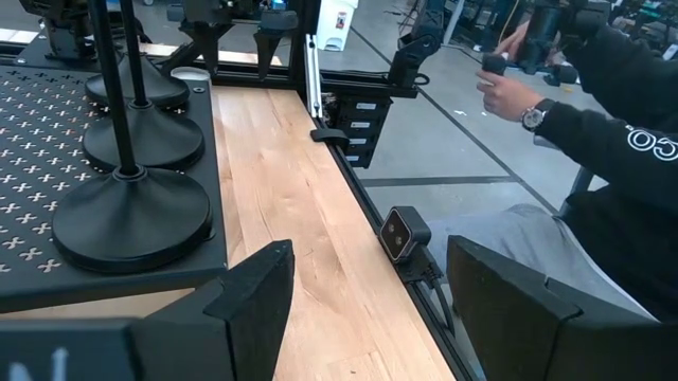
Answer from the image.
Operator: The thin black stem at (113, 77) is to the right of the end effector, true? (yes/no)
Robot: no
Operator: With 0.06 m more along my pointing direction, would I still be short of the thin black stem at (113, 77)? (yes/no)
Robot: no
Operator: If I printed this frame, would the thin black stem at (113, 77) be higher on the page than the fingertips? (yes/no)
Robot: yes
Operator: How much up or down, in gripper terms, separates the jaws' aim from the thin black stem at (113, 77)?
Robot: up by 0.053 m
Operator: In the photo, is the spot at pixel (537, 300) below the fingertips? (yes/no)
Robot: yes
